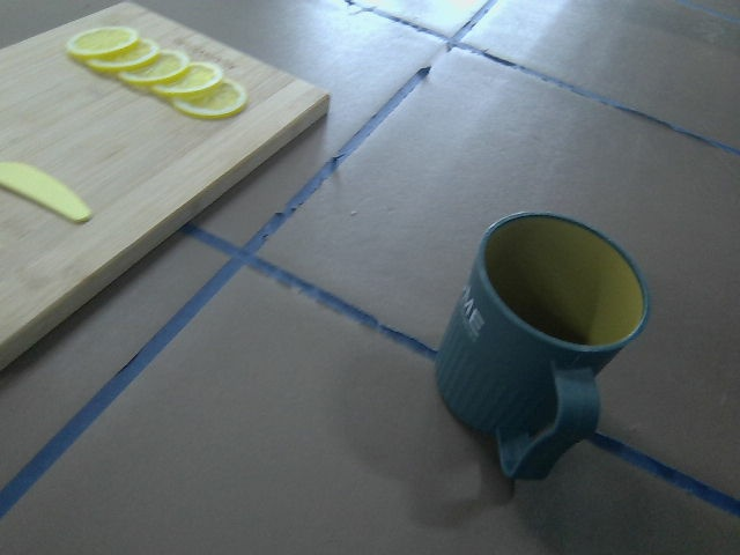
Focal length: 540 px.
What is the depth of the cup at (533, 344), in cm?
28.4
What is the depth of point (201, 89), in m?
0.428
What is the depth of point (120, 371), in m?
0.289
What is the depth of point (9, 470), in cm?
24.9
